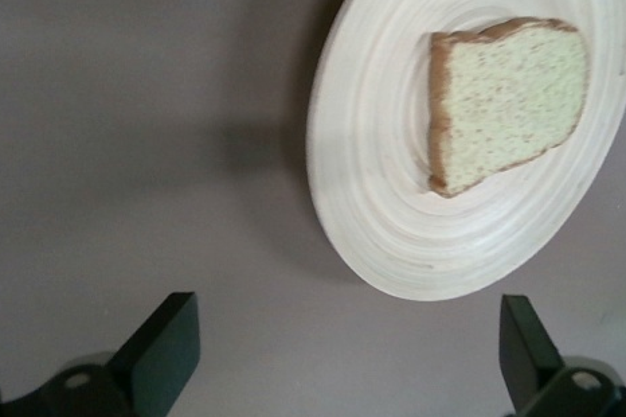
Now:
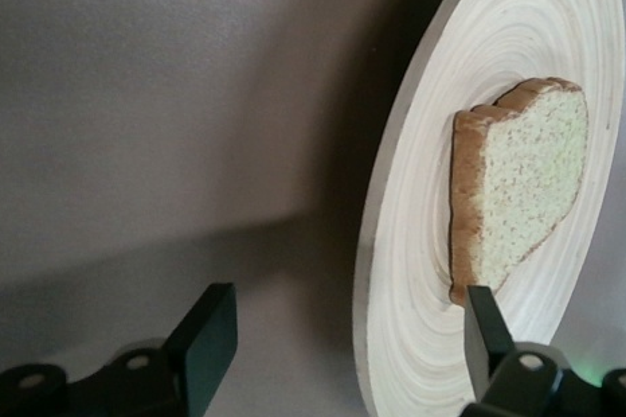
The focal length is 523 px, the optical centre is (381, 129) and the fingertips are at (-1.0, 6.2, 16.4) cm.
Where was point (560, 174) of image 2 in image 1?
[552, 104]
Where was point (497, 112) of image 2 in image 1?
[471, 36]
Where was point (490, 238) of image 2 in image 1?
[461, 140]
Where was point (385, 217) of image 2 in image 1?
[340, 94]
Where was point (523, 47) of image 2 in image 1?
out of view
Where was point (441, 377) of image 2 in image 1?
[412, 242]
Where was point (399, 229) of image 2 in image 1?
[365, 110]
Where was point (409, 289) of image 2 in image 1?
[379, 161]
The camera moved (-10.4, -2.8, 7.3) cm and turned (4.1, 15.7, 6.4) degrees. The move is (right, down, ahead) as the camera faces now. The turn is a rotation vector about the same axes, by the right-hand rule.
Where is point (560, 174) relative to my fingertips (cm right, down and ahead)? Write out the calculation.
Match in image 1: (552, 104)
Lens distortion: small
Corrected for the turn = (552, 104) rotated by (-4.1, -15.7, -6.4) degrees = (401, 132)
Parallax in x = 401 - 560 = -159 px
Pixels from centre = 401 - 381 = 20 px
Depth = (focal length × move right - pixels from centre × move ahead) / parallax = (523 × (-10.4) - 20 × 7.3) / (-159) = (-5439.2 - 146) / (-159) = -5585.2 / (-159) = 35.1 cm
Right of the camera = (x - centre x) × depth / focal length = (560 - 381) × 35.1 / 523 = 12.0 cm
Down from the camera = (y - centre y) × depth / focal length = (174 - 129) × 35.1 / 523 = 3.0 cm
Offset = (right, down, depth) - fingertips = (12.0, 3.0, 35.1) - (-1.0, 6.2, 16.4) = (13.0, -3.2, 18.7) cm
Between the fingers? no
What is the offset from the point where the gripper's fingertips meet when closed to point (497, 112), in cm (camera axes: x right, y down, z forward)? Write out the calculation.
Match in image 1: (471, 36)
Lens distortion: small
Corrected for the turn = (471, 36) rotated by (-4.1, -15.7, -6.4) degrees = (318, 74)
Parallax in x = 318 - 497 = -179 px
Pixels from centre = 318 - 381 = -63 px
Depth = (focal length × move right - pixels from centre × move ahead) / parallax = (523 × (-10.4) - (-63) × 7.3) / (-179) = (-5439.2 - (-459.9)) / (-179) = -4979.3 / (-179) = 27.8 cm
Right of the camera = (x - centre x) × depth / focal length = (497 - 381) × 27.8 / 523 = 6.2 cm
Down from the camera = (y - centre y) × depth / focal length = (112 - 129) × 27.8 / 523 = -0.9 cm
Offset = (right, down, depth) - fingertips = (6.2, -0.9, 27.8) - (-1.0, 6.2, 16.4) = (7.2, -7.1, 11.4) cm
Between the fingers? no
